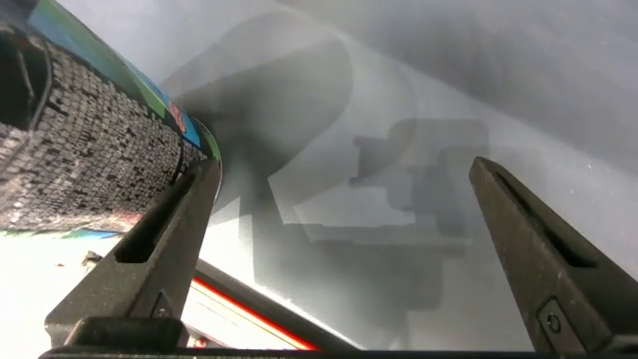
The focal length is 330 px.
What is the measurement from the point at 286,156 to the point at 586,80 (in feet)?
0.55

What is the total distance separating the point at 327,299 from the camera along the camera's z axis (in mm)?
149

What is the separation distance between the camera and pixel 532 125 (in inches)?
6.76

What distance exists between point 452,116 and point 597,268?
0.11 m

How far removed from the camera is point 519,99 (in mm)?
175

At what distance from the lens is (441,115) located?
171 mm

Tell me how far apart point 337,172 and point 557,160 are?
113 millimetres

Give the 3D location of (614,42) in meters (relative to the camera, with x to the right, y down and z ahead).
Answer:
(0.163, -0.077, 0.184)

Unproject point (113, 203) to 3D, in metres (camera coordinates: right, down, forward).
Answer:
(-0.057, 0.006, 0.090)

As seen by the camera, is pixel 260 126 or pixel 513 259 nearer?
pixel 513 259

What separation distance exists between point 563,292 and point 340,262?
90 millimetres

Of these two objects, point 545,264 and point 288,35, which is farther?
point 288,35

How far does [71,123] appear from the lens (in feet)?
0.22

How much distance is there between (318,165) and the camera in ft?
0.53

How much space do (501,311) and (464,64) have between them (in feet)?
0.41

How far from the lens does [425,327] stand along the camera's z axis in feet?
0.48

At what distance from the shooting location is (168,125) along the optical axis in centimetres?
10.6

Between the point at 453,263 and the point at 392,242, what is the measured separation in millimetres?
30

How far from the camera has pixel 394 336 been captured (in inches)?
5.76

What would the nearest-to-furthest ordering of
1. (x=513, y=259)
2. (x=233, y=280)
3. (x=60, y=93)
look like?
1. (x=60, y=93)
2. (x=513, y=259)
3. (x=233, y=280)

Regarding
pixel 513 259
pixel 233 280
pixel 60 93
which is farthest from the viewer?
pixel 233 280

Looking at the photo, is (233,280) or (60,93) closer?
(60,93)

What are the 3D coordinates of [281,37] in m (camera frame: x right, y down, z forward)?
(-0.021, -0.078, 0.177)
